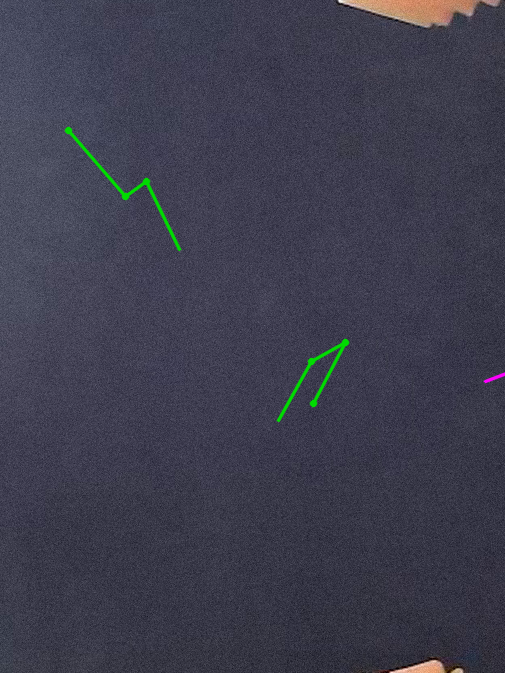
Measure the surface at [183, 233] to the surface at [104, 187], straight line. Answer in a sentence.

I'd say 8.3 centimeters.

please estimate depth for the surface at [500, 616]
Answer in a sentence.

The surface at [500, 616] sits about 36.5 centimeters away.

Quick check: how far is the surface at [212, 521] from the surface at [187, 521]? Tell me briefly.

Just about 2.5 centimeters.

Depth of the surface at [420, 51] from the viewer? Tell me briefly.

Approximately 36.0 centimeters.

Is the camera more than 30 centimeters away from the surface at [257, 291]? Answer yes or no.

Yes

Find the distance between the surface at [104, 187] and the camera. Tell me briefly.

54.6 centimeters, roughly.

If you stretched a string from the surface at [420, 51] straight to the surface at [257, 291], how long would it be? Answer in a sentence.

I'd say 15.6 centimeters.

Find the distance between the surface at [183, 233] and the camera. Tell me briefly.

Around 49.4 centimeters.

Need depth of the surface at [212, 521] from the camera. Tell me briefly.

About 51.0 centimeters from the camera.

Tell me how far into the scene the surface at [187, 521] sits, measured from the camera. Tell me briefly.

Approximately 52.8 centimeters.

